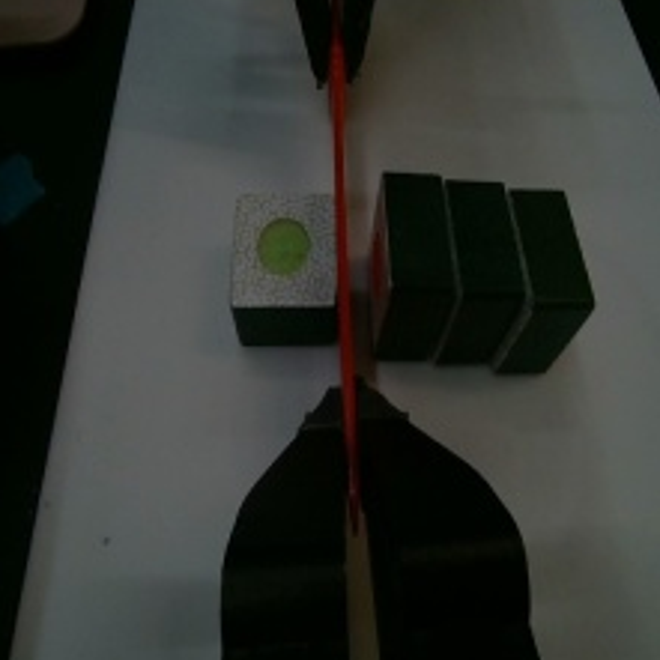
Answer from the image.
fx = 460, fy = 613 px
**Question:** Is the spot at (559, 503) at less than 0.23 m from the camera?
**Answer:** Yes.

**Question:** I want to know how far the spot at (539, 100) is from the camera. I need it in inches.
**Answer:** Depth: 8.7 in.

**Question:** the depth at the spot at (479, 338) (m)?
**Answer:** 0.149 m or so.

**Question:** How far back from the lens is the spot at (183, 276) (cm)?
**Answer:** It's about 17.5 cm away.

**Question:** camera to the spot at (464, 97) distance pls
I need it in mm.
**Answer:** Around 218 mm.

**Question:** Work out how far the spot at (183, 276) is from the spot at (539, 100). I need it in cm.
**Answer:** Around 17.5 cm, point to point.

